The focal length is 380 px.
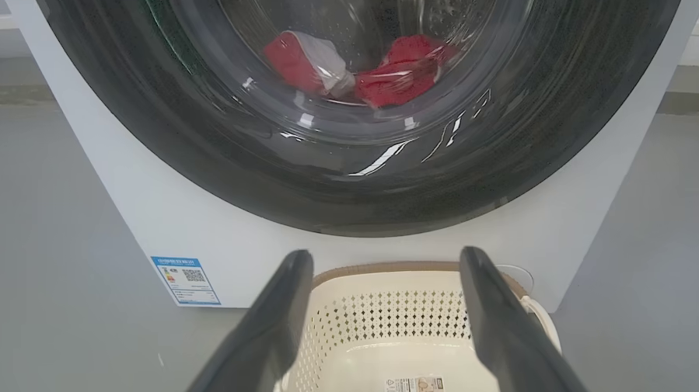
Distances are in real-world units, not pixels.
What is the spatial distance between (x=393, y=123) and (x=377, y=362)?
352 mm

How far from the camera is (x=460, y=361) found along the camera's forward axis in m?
0.527

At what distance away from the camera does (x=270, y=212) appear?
1.385 feet

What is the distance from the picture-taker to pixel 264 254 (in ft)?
1.719

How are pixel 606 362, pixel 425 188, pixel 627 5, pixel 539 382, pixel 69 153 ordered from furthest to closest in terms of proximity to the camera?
pixel 69 153 → pixel 606 362 → pixel 425 188 → pixel 627 5 → pixel 539 382

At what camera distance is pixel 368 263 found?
51.3cm

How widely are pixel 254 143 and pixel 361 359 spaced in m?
0.353

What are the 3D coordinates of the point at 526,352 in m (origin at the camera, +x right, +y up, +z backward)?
(0.032, -0.029, -0.064)

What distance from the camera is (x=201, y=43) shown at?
14.93 inches

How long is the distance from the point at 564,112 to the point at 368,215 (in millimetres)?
209

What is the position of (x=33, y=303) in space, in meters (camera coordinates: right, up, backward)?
(-0.556, -0.190, -0.688)

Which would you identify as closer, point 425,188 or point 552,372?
point 552,372

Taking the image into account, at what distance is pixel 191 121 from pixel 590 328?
0.633m

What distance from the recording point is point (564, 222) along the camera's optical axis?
1.432 feet

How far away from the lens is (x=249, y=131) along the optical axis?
39.5 centimetres

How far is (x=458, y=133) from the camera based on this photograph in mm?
359

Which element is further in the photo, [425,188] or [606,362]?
[606,362]

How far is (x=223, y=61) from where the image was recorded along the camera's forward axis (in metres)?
0.393

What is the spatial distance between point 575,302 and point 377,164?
46.7 cm

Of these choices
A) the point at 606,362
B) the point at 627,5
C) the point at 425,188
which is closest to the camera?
the point at 627,5

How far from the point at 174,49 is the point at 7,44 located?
4.912 ft

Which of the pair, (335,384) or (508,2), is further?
(335,384)

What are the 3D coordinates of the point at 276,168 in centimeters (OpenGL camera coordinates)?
(-7.3, 2.7, -39.9)
